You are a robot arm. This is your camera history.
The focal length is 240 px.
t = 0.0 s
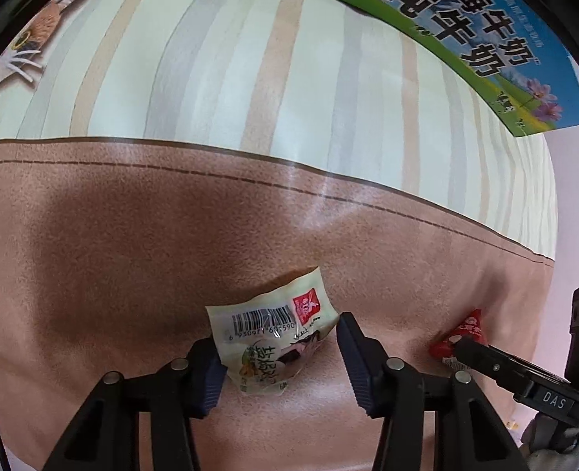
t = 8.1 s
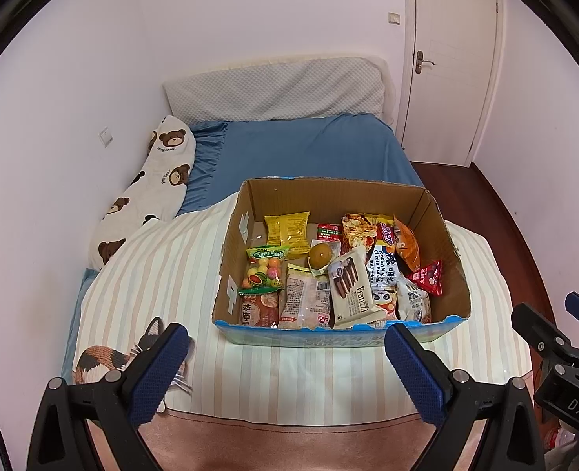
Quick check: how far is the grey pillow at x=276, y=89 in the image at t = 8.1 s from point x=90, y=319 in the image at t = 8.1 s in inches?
66.3 in.
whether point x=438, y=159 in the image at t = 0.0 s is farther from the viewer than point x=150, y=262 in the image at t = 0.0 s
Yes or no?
Yes.
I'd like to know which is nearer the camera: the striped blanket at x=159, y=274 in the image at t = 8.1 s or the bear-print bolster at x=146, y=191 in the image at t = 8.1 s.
The striped blanket.
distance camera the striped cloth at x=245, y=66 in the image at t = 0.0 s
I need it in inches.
3.6 in.
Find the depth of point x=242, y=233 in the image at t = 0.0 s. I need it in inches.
4.1 in.
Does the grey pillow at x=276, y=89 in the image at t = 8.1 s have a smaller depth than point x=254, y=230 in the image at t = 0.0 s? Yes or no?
No.
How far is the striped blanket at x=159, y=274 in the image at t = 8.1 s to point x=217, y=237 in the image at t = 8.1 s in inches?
5.6 in.
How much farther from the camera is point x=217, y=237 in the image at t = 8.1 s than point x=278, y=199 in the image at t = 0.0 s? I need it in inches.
14.2 in.
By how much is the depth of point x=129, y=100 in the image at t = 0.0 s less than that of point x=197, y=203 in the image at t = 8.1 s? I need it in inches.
42.6 in.
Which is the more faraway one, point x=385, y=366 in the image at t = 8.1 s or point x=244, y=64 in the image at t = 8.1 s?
Point x=244, y=64 in the image at t = 8.1 s.
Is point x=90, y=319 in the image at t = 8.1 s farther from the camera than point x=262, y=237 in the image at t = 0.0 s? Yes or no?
Yes.
